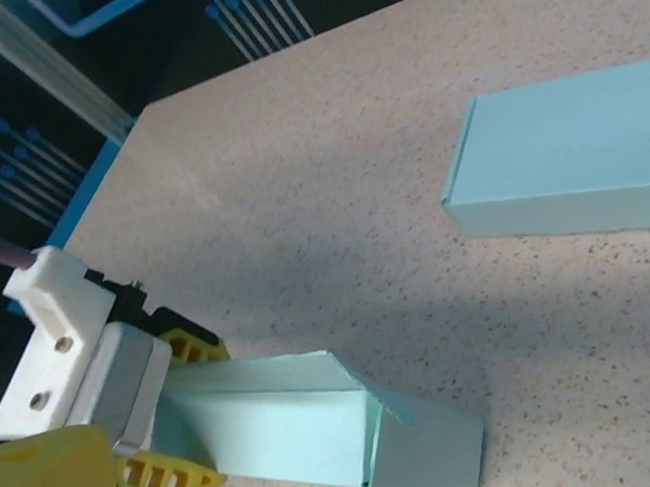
whats the distance to the pale blue paper box at pixel (584, 152) from the gripper fingers
Options: 0.289 m | 0.439 m
Answer: 0.289 m
